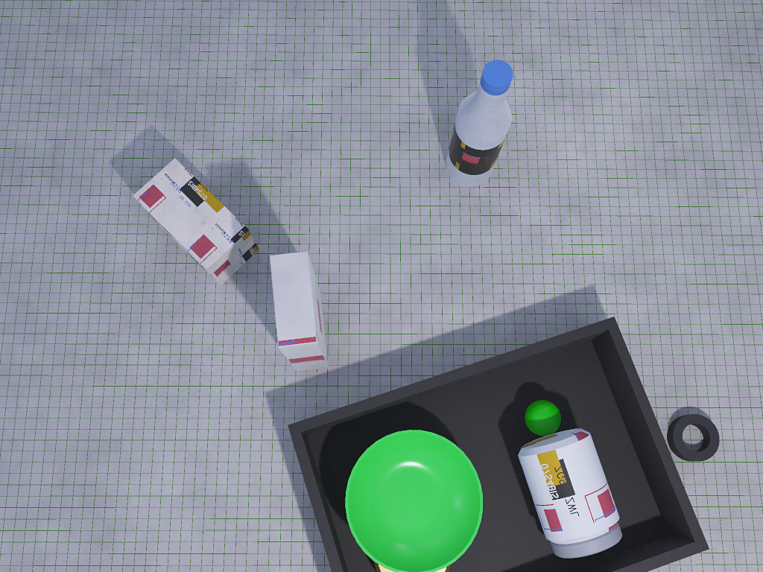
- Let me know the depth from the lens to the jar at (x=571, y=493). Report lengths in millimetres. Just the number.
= 780
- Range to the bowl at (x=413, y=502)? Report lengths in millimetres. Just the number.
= 836
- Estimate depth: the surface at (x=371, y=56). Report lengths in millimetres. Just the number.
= 1010
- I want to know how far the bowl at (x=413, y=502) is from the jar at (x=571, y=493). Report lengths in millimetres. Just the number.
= 169
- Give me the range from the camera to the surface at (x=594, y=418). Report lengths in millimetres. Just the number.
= 900
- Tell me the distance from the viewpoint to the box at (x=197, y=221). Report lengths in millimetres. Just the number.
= 870
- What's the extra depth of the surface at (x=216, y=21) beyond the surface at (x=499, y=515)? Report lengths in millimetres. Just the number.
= 146
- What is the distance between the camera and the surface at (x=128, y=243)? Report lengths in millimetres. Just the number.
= 947
